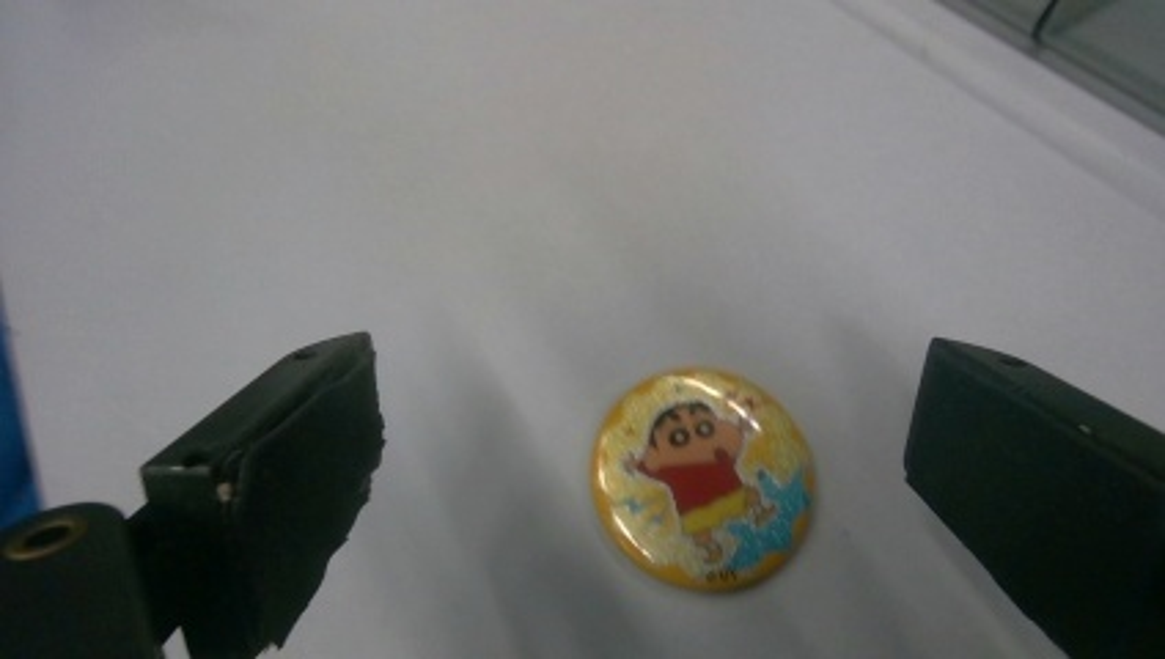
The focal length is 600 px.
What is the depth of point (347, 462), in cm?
7.8
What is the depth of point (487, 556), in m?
0.120
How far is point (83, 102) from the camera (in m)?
0.194
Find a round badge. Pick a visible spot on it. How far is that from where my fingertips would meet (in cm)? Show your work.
Where the fingertips would meet: pixel (628, 364), depth: about 11.2 cm
Round badge: pixel (702, 468), depth: about 12.0 cm
Ahead = object depth - fingertip depth = 12.0 - 11.2 = 0.8 cm
Right of the fingertips: about 1.5 cm
Down from the fingertips: about 2.1 cm
Total distance = sqrt(ahead^2 + right^2 + down^2) = sqrt(0.8^2 + 1.5^2 + 2.1^2) = 2.7 cm
